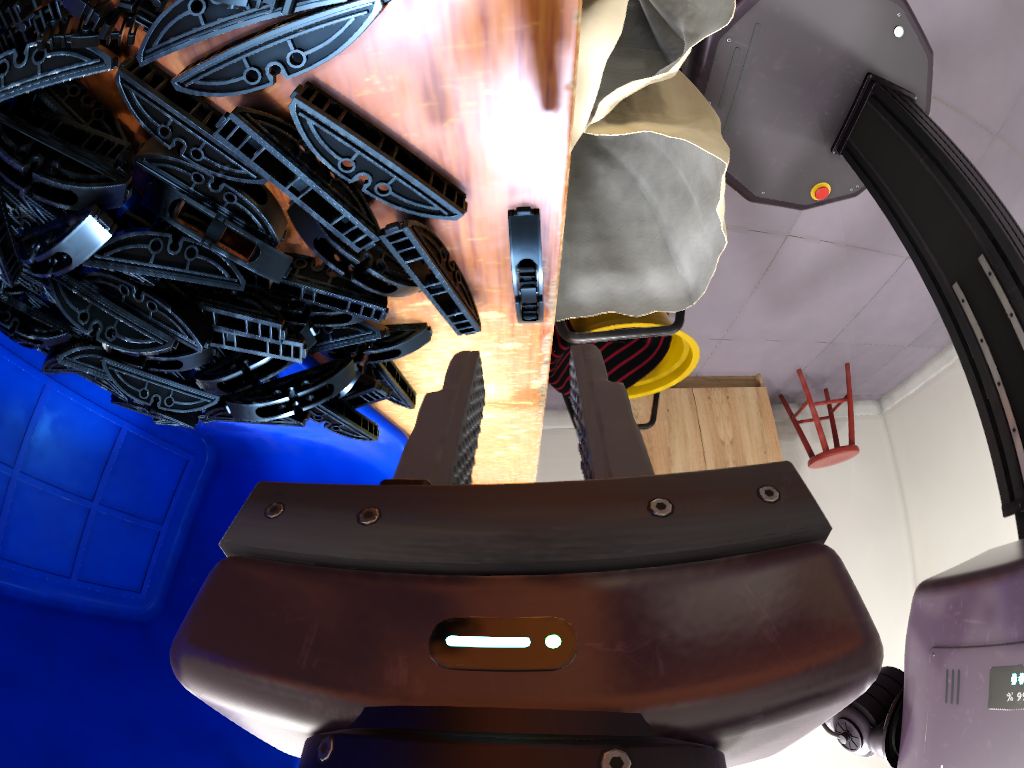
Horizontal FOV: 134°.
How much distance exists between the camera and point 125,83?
0.325 feet

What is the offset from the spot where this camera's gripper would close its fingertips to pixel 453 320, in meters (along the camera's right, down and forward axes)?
(-0.041, -0.033, 0.098)

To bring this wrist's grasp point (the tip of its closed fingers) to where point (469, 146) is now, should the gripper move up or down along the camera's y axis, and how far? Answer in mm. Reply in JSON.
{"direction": "up", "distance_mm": 100}

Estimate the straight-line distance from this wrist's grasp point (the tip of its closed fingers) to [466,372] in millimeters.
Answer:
28

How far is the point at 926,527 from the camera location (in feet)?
5.477

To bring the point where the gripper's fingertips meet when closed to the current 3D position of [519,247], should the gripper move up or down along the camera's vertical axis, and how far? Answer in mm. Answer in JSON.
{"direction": "up", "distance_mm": 64}

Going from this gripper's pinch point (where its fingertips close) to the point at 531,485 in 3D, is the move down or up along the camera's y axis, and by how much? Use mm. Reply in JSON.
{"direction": "down", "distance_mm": 23}

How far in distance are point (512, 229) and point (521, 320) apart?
6.8cm

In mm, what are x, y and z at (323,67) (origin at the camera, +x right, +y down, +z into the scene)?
(-75, -126, 131)

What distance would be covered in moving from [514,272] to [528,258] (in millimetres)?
11

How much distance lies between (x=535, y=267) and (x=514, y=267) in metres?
0.027

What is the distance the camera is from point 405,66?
0.447ft

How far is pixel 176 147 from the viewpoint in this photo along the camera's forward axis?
0.142m

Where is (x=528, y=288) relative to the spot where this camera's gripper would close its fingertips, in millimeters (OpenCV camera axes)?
(3, -47, 71)

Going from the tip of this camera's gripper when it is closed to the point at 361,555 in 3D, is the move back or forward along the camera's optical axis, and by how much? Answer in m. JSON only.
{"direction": "back", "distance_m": 0.099}

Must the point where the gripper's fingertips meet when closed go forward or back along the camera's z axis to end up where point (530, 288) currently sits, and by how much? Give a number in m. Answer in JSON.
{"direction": "forward", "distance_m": 0.071}

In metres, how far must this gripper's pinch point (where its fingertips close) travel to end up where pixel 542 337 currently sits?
0.156

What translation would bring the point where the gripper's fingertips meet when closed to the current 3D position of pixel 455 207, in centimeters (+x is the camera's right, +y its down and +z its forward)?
(-3.1, -7.6, 2.4)

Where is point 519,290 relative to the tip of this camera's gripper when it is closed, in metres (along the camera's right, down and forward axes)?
(-0.001, -0.047, 0.075)

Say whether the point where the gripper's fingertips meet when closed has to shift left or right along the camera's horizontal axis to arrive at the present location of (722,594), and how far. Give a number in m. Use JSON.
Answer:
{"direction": "right", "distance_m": 0.024}
